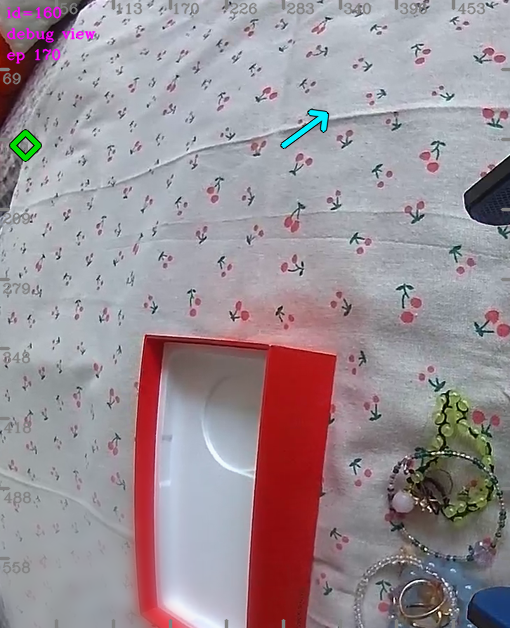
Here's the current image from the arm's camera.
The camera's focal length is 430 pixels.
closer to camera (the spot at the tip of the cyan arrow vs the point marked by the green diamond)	The spot at the tip of the cyan arrow
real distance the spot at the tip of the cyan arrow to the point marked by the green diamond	20.3 in
